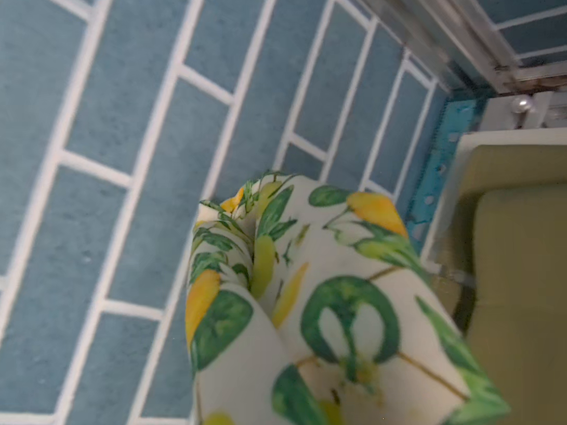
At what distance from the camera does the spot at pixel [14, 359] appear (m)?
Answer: 0.144 metres
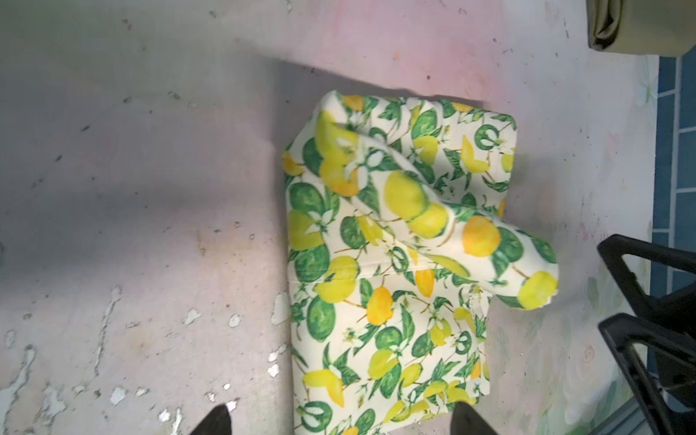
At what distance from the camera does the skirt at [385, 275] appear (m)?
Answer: 0.199 metres
